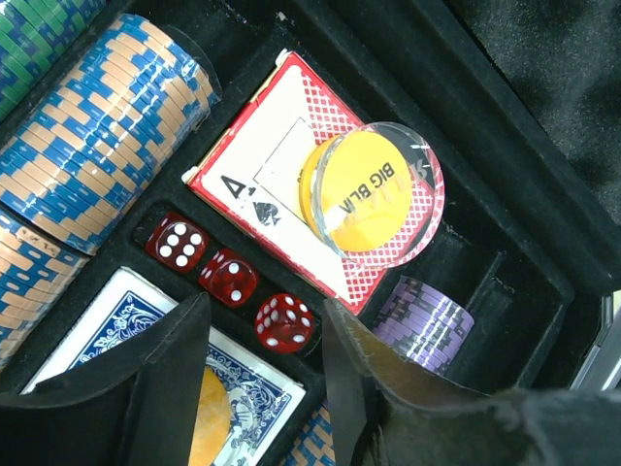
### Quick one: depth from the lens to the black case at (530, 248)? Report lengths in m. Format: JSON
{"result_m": 0.20}

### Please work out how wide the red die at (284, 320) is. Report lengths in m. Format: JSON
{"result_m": 0.02}

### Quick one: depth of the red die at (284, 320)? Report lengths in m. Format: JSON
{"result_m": 0.16}

